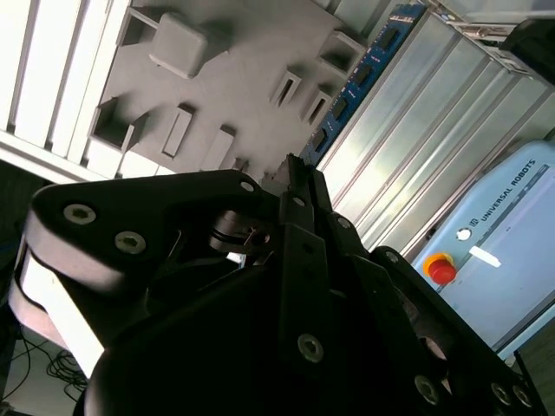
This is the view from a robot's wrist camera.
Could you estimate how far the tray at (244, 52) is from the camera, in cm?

The camera is 32.6 centimetres from the tray at (244, 52).

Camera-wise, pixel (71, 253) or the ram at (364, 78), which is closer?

Pixel (71, 253) is closer to the camera.

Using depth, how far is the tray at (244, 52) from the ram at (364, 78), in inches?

About 8.2 inches apart.

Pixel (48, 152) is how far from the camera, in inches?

Approximately 15.0 inches.

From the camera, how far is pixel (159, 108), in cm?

Estimated at 35.2 centimetres.

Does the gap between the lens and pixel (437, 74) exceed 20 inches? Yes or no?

no

